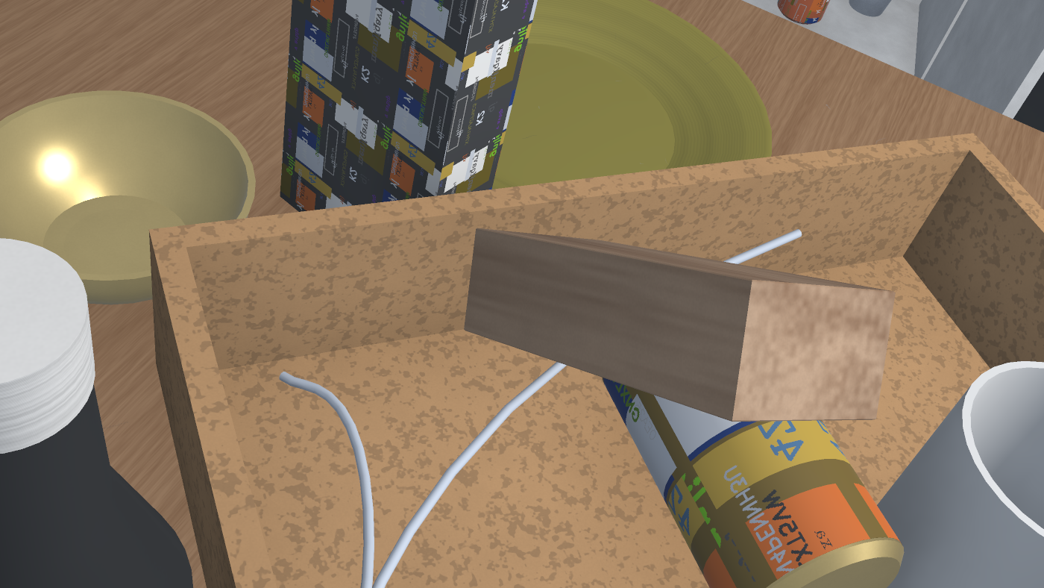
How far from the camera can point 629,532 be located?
0.441 m

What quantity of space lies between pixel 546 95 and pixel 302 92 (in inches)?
6.94

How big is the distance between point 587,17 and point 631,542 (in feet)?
1.114

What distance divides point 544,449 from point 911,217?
0.761ft

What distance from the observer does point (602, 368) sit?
344 millimetres

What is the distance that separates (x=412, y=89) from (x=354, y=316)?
0.094 meters

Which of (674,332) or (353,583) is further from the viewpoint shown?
(353,583)

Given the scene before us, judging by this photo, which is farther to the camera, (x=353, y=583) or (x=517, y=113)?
(x=517, y=113)

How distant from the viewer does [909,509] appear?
0.416m

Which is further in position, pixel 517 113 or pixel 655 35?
pixel 655 35

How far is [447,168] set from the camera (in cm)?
44.5

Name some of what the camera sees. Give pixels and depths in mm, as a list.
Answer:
- block (685, 325): 313 mm

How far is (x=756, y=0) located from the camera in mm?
1797

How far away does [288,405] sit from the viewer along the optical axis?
17.67 inches

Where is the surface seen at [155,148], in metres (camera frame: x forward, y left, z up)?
(0.506, 0.162, 0.064)

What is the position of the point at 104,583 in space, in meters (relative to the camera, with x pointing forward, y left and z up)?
(0.213, 0.078, -0.054)

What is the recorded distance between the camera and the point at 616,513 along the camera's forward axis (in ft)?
1.461

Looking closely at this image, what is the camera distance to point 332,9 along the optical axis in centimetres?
43.9
